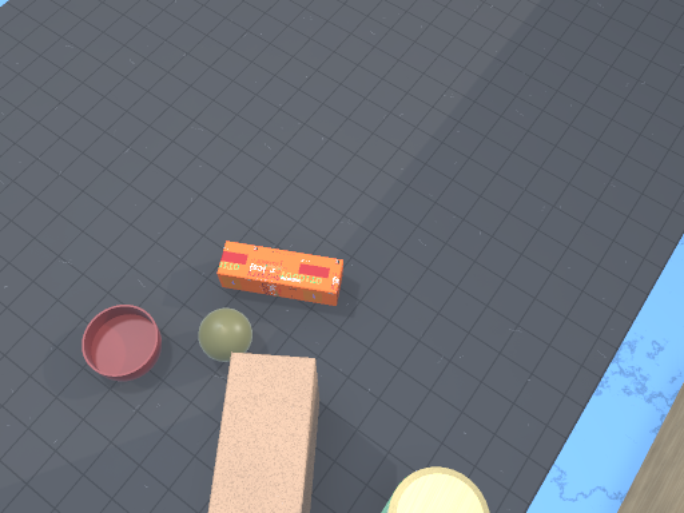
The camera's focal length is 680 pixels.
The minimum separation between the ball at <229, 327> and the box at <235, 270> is 2.5 cm.
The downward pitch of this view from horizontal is 65°.
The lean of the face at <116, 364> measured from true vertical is 90°.
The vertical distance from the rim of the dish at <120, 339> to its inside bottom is 1.5 cm.
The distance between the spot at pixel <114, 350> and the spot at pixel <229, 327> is 9.8 cm.
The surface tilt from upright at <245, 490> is 90°.
